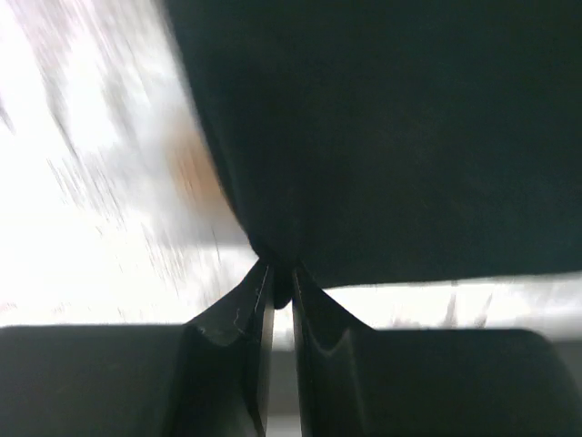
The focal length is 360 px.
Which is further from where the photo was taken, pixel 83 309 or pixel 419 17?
pixel 83 309

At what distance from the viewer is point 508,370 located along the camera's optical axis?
0.101 feet

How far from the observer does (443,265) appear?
6.69 inches

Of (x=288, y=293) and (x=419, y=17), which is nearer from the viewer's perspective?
(x=419, y=17)

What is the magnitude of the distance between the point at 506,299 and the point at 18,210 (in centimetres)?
23.5

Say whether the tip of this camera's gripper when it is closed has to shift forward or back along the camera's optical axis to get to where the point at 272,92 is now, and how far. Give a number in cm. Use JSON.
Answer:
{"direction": "back", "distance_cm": 3.3}

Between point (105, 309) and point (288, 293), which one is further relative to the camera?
point (105, 309)

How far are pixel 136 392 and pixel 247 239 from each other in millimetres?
127

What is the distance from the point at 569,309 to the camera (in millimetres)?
193

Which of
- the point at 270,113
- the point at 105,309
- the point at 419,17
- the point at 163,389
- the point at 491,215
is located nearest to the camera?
the point at 163,389

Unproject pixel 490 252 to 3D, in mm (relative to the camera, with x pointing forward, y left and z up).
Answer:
(165, -96, -14)

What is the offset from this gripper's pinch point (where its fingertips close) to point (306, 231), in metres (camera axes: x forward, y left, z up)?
(0.004, -0.011, 0.014)

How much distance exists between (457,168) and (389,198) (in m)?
0.028

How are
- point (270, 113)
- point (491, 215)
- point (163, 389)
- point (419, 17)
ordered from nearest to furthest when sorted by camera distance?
point (163, 389)
point (419, 17)
point (270, 113)
point (491, 215)

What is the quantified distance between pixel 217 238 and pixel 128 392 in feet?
0.419

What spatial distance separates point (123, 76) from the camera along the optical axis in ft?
0.366

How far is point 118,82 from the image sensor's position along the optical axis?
11.2cm

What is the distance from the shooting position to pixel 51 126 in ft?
0.400

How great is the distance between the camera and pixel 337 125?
0.407 ft

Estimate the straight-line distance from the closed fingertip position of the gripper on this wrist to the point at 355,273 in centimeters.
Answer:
4.2

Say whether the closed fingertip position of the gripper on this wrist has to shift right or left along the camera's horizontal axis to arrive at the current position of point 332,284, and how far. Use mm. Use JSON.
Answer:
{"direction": "right", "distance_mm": 25}

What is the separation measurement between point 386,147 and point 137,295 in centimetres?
14.0

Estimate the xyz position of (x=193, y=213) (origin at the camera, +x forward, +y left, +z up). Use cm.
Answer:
(14.7, 3.7, 0.3)

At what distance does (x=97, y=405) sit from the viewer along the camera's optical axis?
0.029 meters

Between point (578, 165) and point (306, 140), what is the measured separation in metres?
0.105

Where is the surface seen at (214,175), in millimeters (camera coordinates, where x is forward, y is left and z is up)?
(135, 26, 18)

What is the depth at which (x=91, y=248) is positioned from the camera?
0.160 metres
